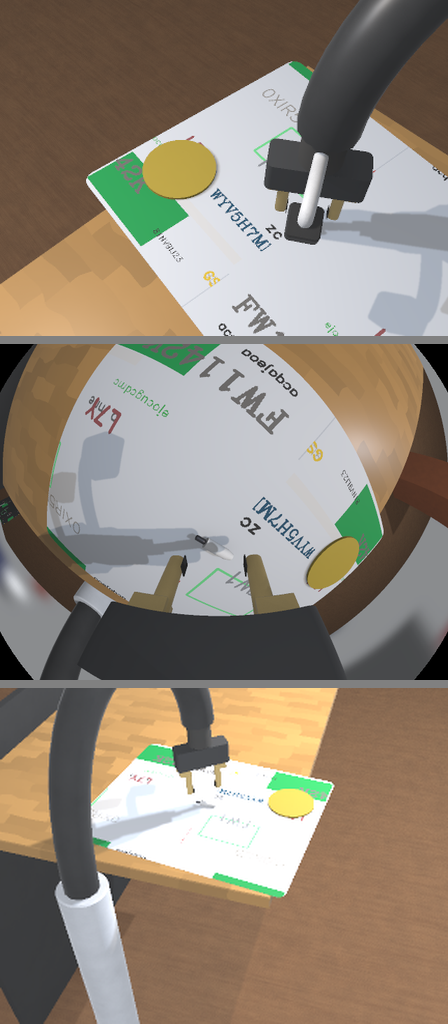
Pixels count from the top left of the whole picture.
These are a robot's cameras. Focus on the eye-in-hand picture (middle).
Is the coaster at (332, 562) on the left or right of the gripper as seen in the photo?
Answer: right
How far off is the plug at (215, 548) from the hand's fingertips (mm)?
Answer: about 26 mm
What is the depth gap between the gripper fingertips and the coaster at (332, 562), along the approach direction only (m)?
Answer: about 0.040 m
